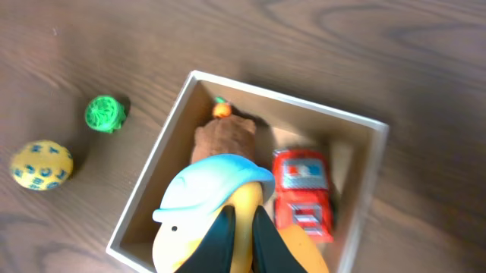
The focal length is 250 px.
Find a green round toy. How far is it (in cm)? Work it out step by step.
Pixel: (105, 117)
Opposite edges: (88, 104), (121, 124)
Apparent span = √((121 − 88)² + (124 − 104)²) = 39 px
Real span ≈ 5.5 cm
Depth = focal length × real span ÷ apparent span = 250 × 5.5 ÷ 39 = 35.3 cm
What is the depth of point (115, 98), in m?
0.383
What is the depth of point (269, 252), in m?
0.063
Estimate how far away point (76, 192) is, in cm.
34.8
